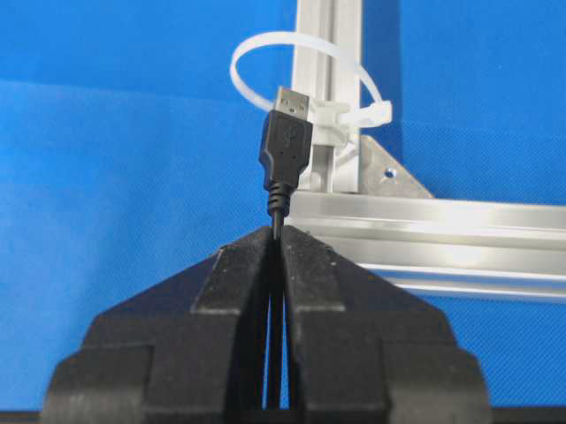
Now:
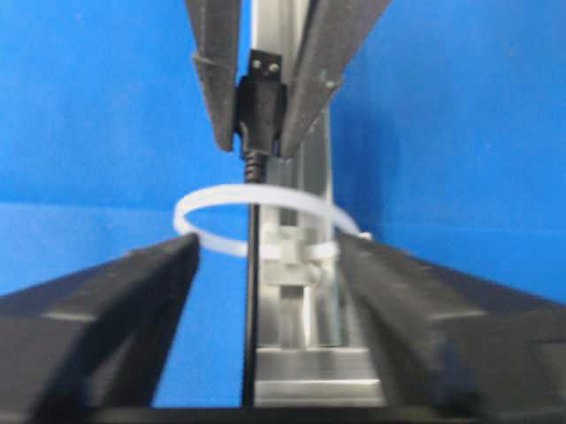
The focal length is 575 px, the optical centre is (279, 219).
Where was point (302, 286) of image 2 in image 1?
[331, 146]
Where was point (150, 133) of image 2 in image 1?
[211, 41]
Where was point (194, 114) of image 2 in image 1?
[249, 28]
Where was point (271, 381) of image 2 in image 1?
[300, 215]
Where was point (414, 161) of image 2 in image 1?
[434, 76]
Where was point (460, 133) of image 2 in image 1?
[476, 57]
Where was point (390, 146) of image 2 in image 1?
[414, 63]
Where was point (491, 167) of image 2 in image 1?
[501, 85]
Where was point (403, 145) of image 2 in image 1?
[426, 63]
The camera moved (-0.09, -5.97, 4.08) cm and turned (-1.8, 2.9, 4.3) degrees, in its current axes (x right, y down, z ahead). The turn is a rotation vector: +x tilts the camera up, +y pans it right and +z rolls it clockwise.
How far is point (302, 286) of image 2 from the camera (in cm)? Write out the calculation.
Match in image 1: (331, 146)
Lens distortion: small
With the camera's turn undone = (331, 146) rotated by (1.8, -2.9, -4.3) degrees = (296, 125)
Shift in y = 125 - 286 = -161 px
Pixels from centre = 125 - 219 = -94 px
Depth = (focal length × move down - pixels from centre × move ahead) / shift = (575 × (-5.97) - (-94) × 4.08) / (-161) = (-3432.75 - (-383.52)) / (-161) = -3049.23 / (-161) = 18.9 cm
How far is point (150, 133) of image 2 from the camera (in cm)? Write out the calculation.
Match in image 1: (211, 41)
Lens distortion: small
With the camera's turn undone = (211, 41) rotated by (1.8, -2.9, -4.3) degrees = (166, 26)
Shift in y = 26 - 133 = -107 px
Pixels from centre = 26 - 219 = -193 px
Depth = (focal length × move down - pixels from centre × move ahead) / shift = (575 × (-5.97) - (-193) × 4.08) / (-107) = (-3432.75 - (-787.44)) / (-107) = -2645.31 / (-107) = 24.7 cm
